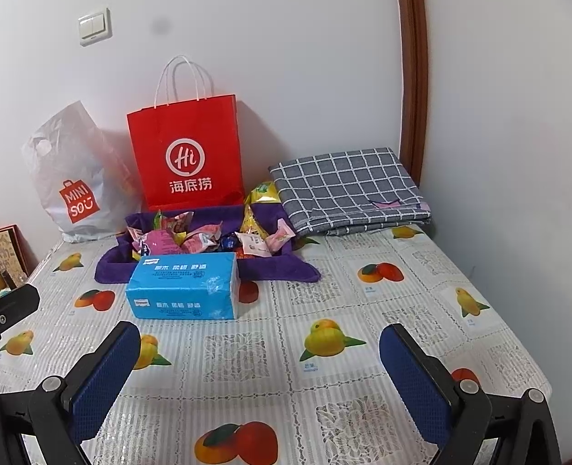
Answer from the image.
From where the picture was taken, the point at x=413, y=61 is about 59 cm away.
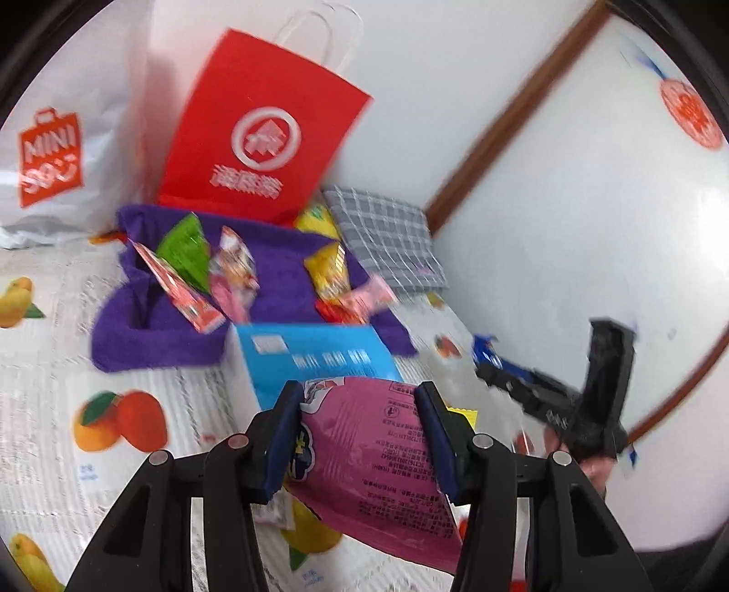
From where the picture was taken, the point at x=470, y=208 is about 72 cm away.
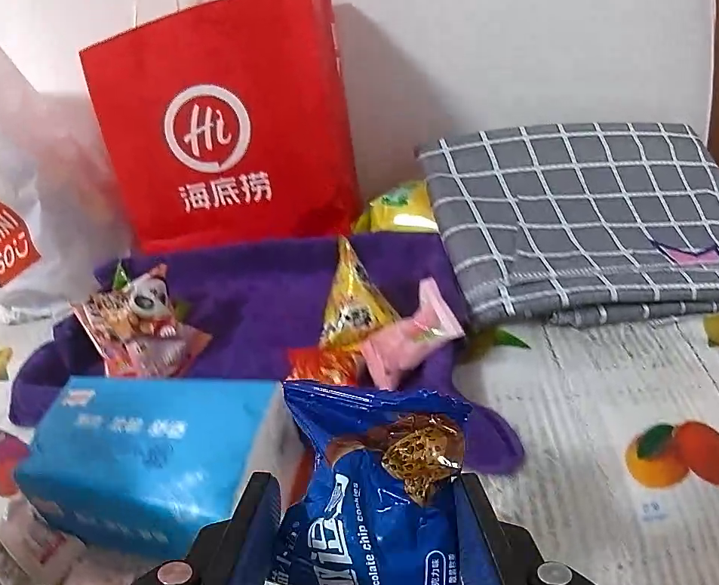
From where the picture was taken, the point at x=467, y=137 is about 46 cm away.
